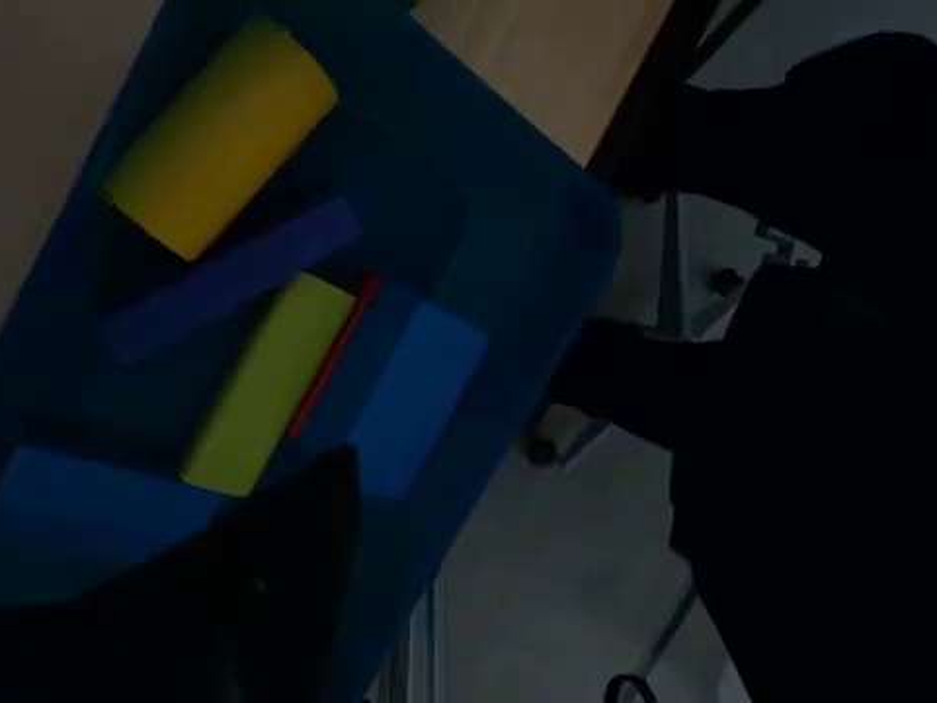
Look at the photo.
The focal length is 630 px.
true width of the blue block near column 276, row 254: 0.5 inches
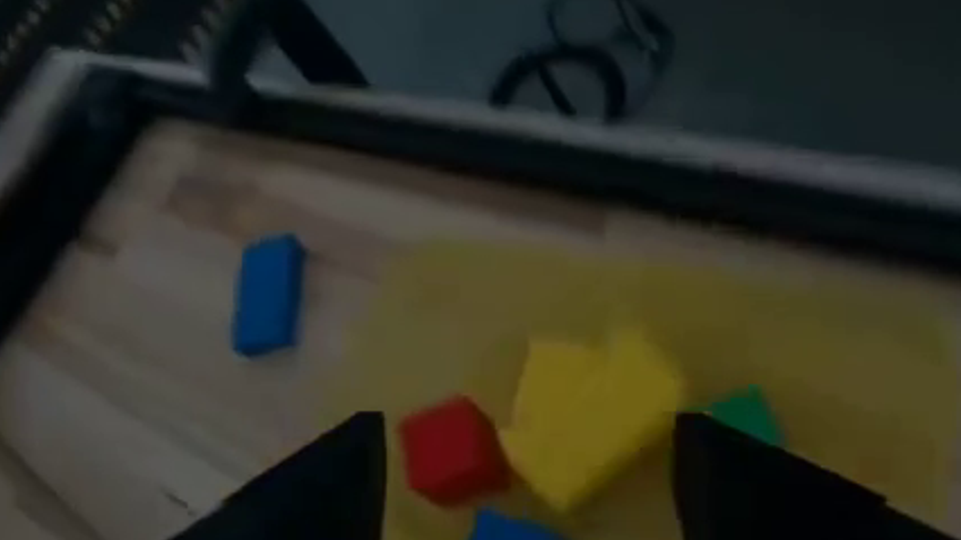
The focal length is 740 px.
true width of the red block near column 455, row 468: 1.4 inches
